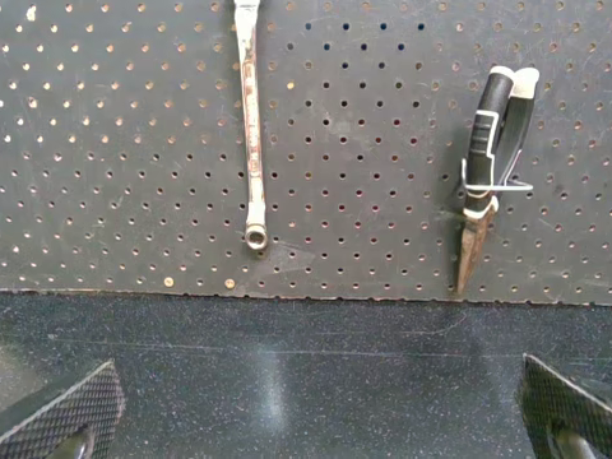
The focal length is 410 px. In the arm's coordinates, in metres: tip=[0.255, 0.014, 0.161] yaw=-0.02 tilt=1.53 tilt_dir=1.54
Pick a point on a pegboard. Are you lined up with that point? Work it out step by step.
Pegboard: pixel (79, 148)
Where the gripper would land if lowered straight down: below the picture
Error right in the picture ~ -0.194 m
Error up in the picture ~ 0.233 m
Picture right, in the arm's axes = (cos(yaw), sin(yaw)) = (cos(-0.02), sin(-0.02)) = (1.000, -0.020)
Picture up, in the arm's axes = (-sin(yaw), cos(yaw)) = (0.020, 1.000)
Move = error right * picture right + error up * picture up = -0.194 * (1.000, -0.020) + 0.233 * (0.020, 1.000) = (-0.189, 0.237) m
New position = tip + move = (0.255, 0.014) + (-0.189, 0.237) = (0.066, 0.251) m
Distance to move = sqrt((-0.189)**2 + 0.237**2) = 0.303 m
Lined up (within 0.02 m)? 0.303 >= 0.02, so no
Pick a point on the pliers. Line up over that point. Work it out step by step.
Pliers: pixel (506, 100)
Where the gripper would land if lowered straight down: below the picture
Error right in the picture ~ 0.117 m
Error up in the picture ~ 0.220 m
Picture right, in the arm's axes = (cos(yaw), sin(yaw)) = (cos(-0.02), sin(-0.02)) = (1.000, -0.020)
Picture up, in the arm's axes = (-sin(yaw), cos(yaw)) = (0.020, 1.000)
Move = error right * picture right + error up * picture up = 0.117 * (1.000, -0.020) + 0.220 * (0.020, 1.000) = (0.121, 0.218) m
New position = tip + move = (0.255, 0.014) + (0.121, 0.218) = (0.376, 0.232) m
Distance to move = sqrt(0.121**2 + 0.218**2) = 0.249 m
Already lined up (within 0.02 m)? 0.249 >= 0.02, so no
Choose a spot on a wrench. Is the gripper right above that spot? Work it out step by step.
Wrench: pixel (255, 204)
Where the gripper would land if lowered straight down: below the picture
Error right in the picture ~ -0.054 m
Error up in the picture ~ 0.222 m
Picture right, in the arm's axes = (cos(yaw), sin(yaw)) = (cos(-0.02), sin(-0.02)) = (1.000, -0.020)
Picture up, in the arm's axes = (-sin(yaw), cos(yaw)) = (0.020, 1.000)
Move = error right * picture right + error up * picture up = -0.054 * (1.000, -0.020) + 0.222 * (0.020, 1.000) = (-0.050, 0.223) m
New position = tip + move = (0.255, 0.014) + (-0.050, 0.223) = (0.205, 0.237) m
Distance to move = sqrt((-0.050)**2 + 0.223**2) = 0.229 m
Lined up (within 0.02 m)? 0.229 >= 0.02, so no
